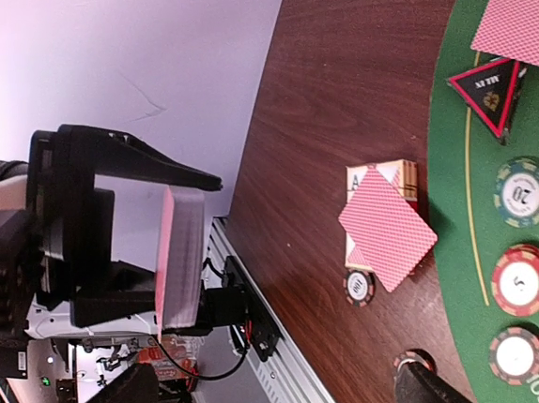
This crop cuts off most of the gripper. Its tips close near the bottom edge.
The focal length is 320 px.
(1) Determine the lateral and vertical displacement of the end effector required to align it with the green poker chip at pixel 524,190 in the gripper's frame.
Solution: right 15.2 cm / up 4.1 cm
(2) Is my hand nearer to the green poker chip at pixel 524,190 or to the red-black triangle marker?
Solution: green poker chip
